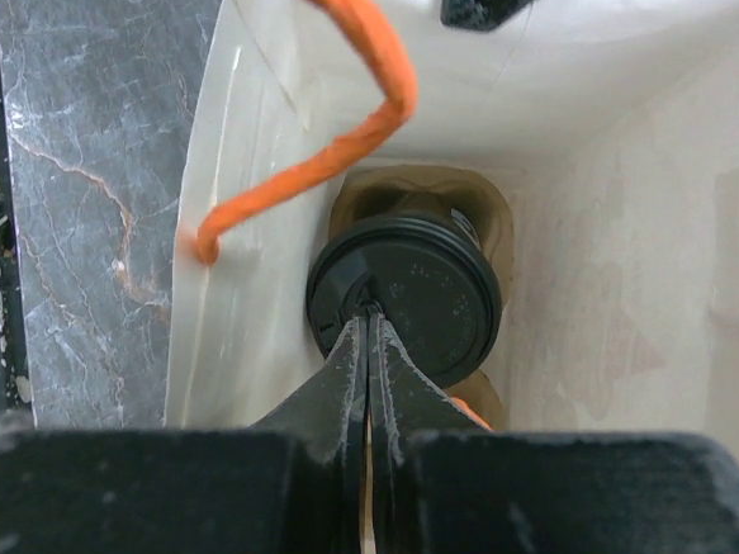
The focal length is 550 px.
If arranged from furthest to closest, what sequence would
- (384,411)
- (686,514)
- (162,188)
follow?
(162,188)
(384,411)
(686,514)

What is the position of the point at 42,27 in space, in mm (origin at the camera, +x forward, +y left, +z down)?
(257, 155, -118)

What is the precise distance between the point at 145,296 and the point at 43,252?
51 millimetres

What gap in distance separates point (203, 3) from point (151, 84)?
0.188 feet

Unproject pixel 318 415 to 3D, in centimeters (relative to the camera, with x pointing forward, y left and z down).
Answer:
(8.3, 0.8, 2.1)

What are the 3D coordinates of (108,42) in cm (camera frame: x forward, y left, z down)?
(27.4, 13.2, -11.8)

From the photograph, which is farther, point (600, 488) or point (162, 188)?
point (162, 188)

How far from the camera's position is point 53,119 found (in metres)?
0.262

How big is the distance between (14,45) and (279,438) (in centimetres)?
29.3

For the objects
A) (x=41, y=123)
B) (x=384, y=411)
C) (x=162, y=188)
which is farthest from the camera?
(x=162, y=188)

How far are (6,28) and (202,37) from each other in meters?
0.092

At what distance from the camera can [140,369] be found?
28.8 centimetres

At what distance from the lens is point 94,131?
272 mm

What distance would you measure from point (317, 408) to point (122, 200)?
235 millimetres

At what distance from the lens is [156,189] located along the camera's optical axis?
0.953 feet

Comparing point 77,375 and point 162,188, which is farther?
point 162,188

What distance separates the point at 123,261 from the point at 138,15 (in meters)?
0.128

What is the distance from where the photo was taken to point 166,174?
0.961ft

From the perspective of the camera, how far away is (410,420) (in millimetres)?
81

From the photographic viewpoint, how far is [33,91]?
256 mm

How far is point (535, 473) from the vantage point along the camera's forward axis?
3.2cm

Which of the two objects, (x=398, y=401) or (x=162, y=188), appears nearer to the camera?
(x=398, y=401)

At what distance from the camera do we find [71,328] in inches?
10.58
